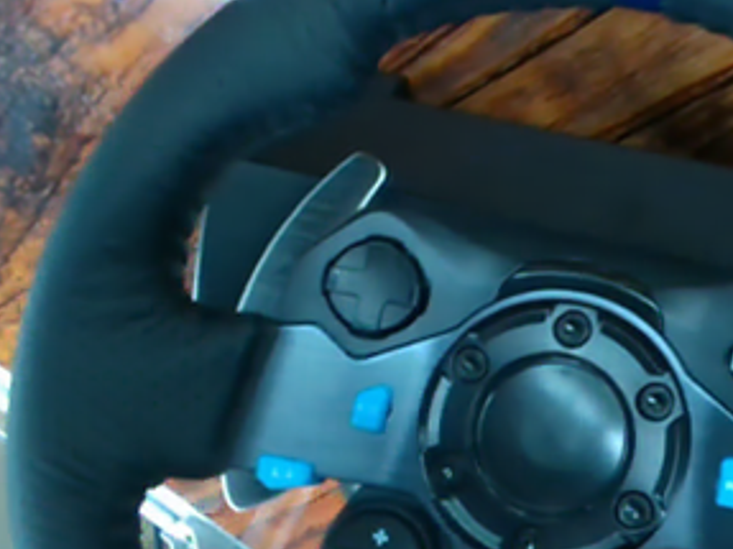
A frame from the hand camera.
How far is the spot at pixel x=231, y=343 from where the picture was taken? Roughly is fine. Roughly 303 mm
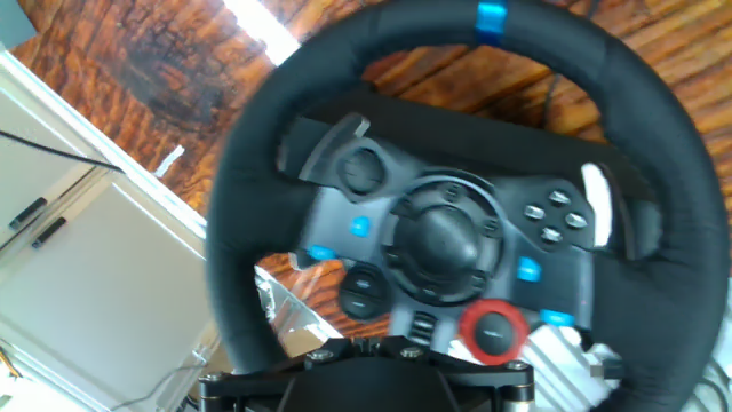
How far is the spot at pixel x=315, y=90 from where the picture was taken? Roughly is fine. Roughly 294 mm
